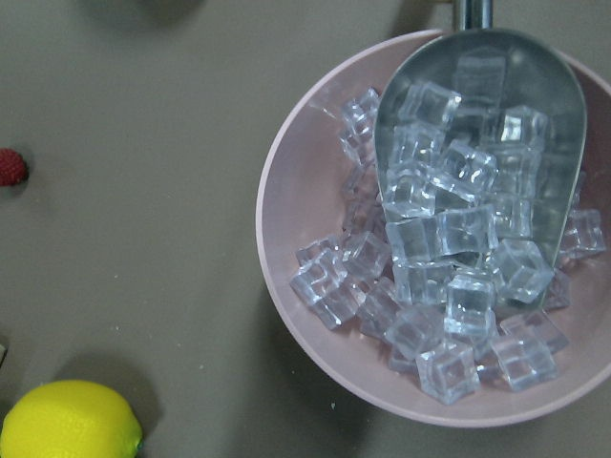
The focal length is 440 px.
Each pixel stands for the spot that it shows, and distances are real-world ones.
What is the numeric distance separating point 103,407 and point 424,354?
0.21 meters

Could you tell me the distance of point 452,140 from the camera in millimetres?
229

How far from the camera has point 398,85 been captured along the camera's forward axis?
23.1cm

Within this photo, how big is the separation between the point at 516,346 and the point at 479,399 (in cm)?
3.3

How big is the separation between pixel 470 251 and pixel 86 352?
0.29 meters

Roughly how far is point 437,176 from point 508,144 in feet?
0.13

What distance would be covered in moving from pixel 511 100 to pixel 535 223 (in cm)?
6.5

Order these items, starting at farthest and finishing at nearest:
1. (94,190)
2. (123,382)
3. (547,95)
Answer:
1. (94,190)
2. (123,382)
3. (547,95)

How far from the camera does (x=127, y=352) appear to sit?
0.33 meters

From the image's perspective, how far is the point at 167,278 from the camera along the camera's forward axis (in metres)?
0.34

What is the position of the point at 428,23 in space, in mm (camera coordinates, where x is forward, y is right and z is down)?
(337, 93, -156)

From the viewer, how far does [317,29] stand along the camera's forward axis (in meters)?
0.35

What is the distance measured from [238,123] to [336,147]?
0.10 metres

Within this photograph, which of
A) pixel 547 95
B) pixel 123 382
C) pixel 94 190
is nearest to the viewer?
pixel 547 95

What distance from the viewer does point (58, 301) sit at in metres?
0.35

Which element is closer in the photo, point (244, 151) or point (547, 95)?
point (547, 95)

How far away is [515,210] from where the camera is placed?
0.22m

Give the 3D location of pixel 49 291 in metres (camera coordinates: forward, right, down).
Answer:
(0.351, -0.205, 0.051)

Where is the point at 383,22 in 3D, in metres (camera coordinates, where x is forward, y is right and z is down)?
(0.342, 0.059, -0.159)

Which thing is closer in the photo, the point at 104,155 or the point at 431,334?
the point at 431,334

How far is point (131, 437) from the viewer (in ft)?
0.95

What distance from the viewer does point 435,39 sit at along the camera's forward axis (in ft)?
0.72

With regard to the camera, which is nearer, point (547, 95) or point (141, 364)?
point (547, 95)
